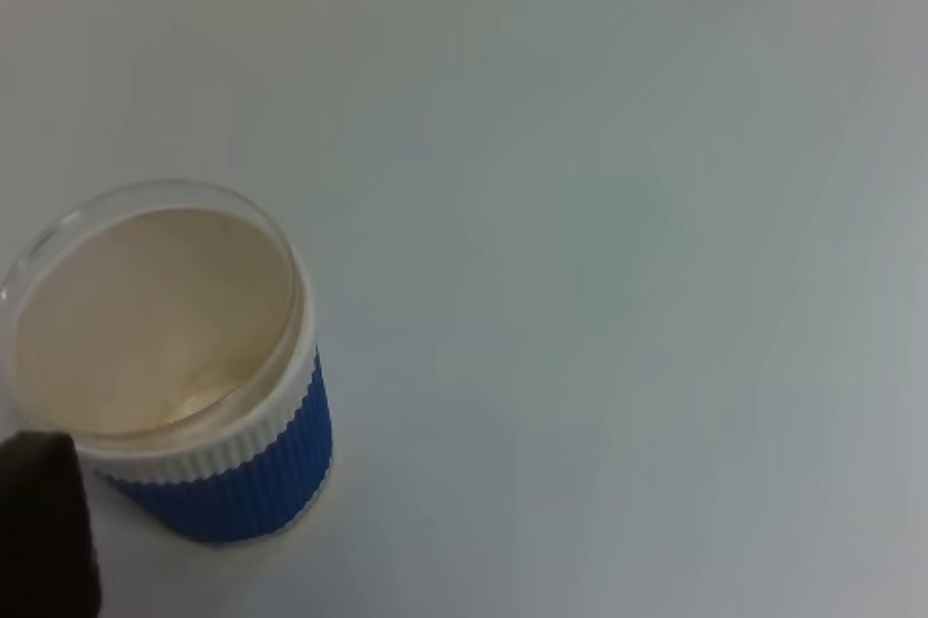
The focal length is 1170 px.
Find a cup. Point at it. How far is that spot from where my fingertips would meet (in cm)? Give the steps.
Where the fingertips would meet: pixel (600, 538), depth ≈ 12.0 cm
Cup: pixel (154, 336), depth ≈ 30.2 cm
Ahead = object depth − fingertip depth = 30.2 − 12.0 = 18.2 cm
Right of the fingertips ≈ -10.7 cm
Down from the fingertips ≈ -0.5 cm
Distance = √(ahead² + right² + down²) = √(18.2² + (-10.7)² + (-0.5)²) = 21.1 cm
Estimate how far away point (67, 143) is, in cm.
44.4
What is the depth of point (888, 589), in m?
0.343
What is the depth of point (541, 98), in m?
0.461
